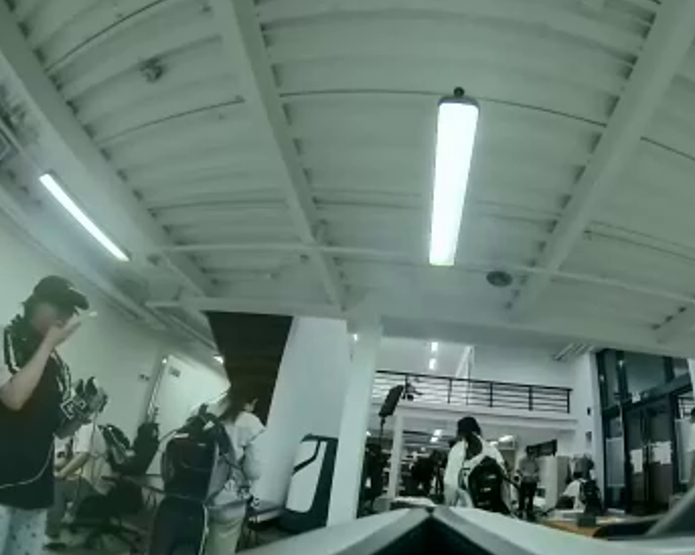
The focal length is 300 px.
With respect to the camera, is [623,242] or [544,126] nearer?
[544,126]

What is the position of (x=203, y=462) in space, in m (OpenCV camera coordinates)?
(-0.752, 0.851, 1.311)

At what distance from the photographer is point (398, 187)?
6.942 feet

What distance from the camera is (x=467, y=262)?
2.405 m

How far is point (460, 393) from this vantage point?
5.238m

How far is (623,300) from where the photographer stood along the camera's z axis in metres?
2.293

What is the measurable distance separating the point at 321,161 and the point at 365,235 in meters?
0.737

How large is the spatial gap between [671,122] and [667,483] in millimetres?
6013

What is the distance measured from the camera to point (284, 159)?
193.6cm

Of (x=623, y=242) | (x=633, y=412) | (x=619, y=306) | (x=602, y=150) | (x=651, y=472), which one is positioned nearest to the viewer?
(x=602, y=150)

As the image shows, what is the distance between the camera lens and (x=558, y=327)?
2.627 meters

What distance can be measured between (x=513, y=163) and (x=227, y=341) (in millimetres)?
3928

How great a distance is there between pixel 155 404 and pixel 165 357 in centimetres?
68.6

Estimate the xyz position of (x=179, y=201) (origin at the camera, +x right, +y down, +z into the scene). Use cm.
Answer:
(-145.6, -69.2, 268.1)

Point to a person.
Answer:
(17,426)

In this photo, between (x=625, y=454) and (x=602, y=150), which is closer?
(x=602, y=150)

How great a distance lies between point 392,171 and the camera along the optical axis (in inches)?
79.60

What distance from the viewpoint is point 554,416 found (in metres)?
4.558
